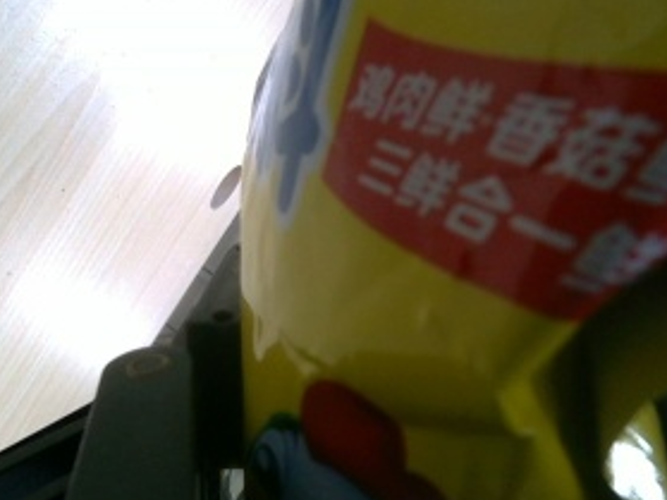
How far into the scene is the bag at pixel (503, 228), counting from the camera?
1) 0.01 m 2) 0.02 m 3) 0.05 m
=> 3) 0.05 m
Hey, which is nearer the camera, the spot at (17, 10) or the spot at (665, 166)?
1) the spot at (17, 10) 2) the spot at (665, 166)
=> 2) the spot at (665, 166)
What's the depth to the spot at (457, 491)?
1) 0.12 m 2) 0.03 m 3) 0.06 m 4) 0.01 m
=> 3) 0.06 m
Tell me the distance from the viewpoint to the spot at (137, 235).
1) 0.10 m 2) 0.26 m 3) 0.16 m 4) 0.41 m
=> 4) 0.41 m
How far is the spot at (629, 127) from where the picture was taken?
1) 0.04 m 2) 0.02 m
=> 1) 0.04 m
Is the spot at (233, 142) less than 0.19 m away from where the picture was taken?
1) Yes 2) No
=> 2) No
Guess how far the spot at (17, 63) is from the lens.
1) 0.13 m 2) 0.09 m 3) 0.20 m
=> 3) 0.20 m
